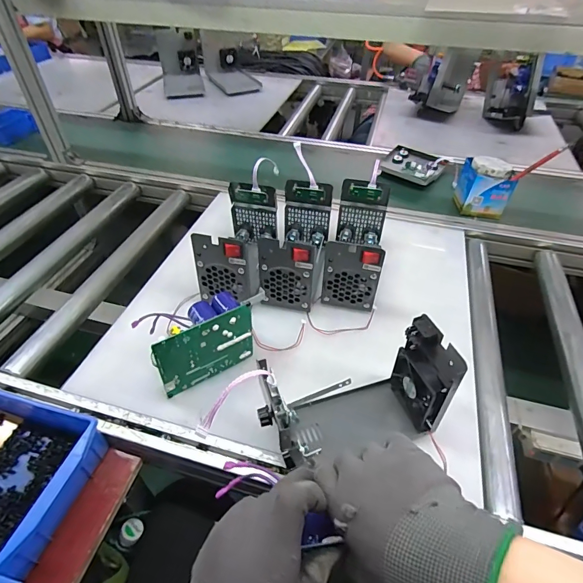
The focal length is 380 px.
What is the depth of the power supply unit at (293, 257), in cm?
69.9
